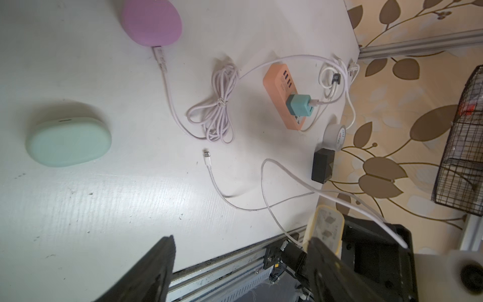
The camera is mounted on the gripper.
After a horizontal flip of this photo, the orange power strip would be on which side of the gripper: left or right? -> Left
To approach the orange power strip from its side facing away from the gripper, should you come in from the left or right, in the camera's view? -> Right
